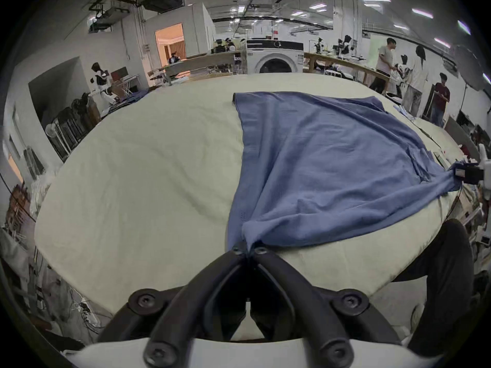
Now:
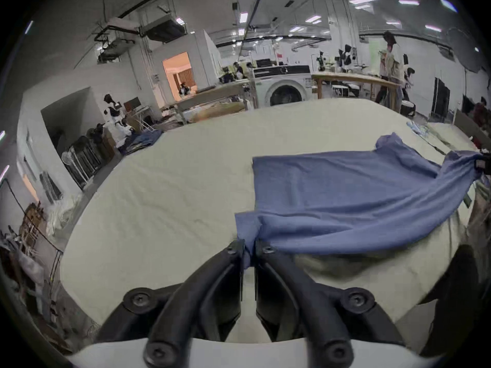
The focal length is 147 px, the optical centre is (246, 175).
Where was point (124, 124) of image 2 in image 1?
[110, 93]
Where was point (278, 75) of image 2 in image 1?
[271, 48]
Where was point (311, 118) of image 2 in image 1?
[298, 83]
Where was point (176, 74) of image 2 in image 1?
[167, 46]
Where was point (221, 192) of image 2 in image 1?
[199, 123]
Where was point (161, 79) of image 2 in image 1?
[151, 49]
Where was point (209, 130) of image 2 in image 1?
[194, 87]
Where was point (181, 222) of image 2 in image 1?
[154, 148]
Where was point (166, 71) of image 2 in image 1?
[158, 42]
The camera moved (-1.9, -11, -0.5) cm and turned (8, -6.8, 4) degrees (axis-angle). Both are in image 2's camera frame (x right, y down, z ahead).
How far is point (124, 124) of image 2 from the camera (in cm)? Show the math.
Match in image 1: (110, 93)
Lens distortion: too large to triangulate
Depth by eye ≈ 254.0 cm
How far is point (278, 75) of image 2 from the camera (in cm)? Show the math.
Match in image 1: (271, 48)
Lens distortion: too large to triangulate
Depth by eye ≈ 115.3 cm
